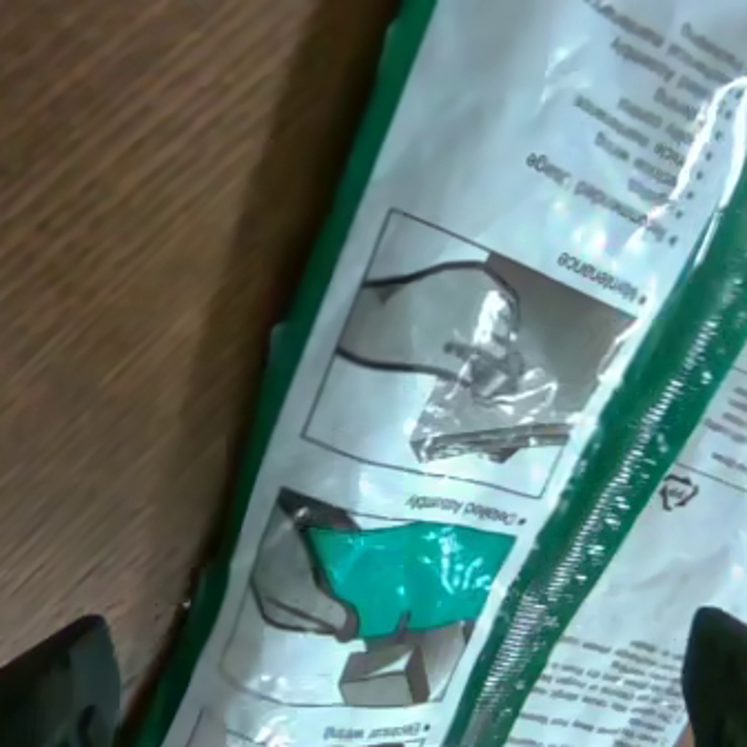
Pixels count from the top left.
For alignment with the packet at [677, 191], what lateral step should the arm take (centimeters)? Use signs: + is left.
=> -4.8
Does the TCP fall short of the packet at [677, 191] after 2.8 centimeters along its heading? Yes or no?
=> yes
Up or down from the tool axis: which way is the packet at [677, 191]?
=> up
